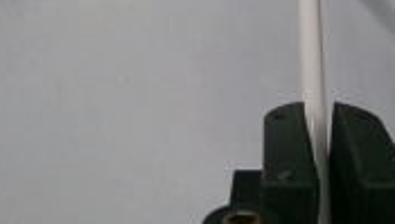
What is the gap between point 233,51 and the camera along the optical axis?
0.21m

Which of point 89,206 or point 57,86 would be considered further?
point 57,86

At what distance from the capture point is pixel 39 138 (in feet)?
0.69

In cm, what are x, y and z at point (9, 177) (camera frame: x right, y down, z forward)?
(-7.2, 2.6, 20.5)

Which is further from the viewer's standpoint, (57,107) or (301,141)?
(57,107)

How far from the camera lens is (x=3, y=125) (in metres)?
0.22

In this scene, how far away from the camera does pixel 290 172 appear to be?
0.07m

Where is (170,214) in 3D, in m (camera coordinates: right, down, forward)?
(-0.009, 0.036, 0.180)

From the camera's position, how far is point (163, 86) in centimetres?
21.0

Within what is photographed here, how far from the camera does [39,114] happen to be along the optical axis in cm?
21.8

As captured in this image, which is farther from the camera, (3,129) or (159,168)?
(3,129)

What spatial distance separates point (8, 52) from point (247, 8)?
0.11 meters

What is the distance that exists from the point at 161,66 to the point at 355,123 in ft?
0.45

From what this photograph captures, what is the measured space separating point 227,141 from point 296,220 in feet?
0.38

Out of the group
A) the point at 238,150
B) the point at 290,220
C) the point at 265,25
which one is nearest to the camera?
the point at 290,220

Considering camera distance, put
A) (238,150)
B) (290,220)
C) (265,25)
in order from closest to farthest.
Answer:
(290,220), (238,150), (265,25)

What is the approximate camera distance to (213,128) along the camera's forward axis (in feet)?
0.64

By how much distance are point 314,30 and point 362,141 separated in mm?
34

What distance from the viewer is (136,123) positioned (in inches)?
8.02

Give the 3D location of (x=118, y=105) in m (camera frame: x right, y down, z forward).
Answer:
(-0.032, -0.003, 0.210)

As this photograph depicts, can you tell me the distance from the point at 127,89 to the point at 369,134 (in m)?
0.14

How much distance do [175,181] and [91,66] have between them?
0.07 metres

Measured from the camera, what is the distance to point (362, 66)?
19.1 centimetres
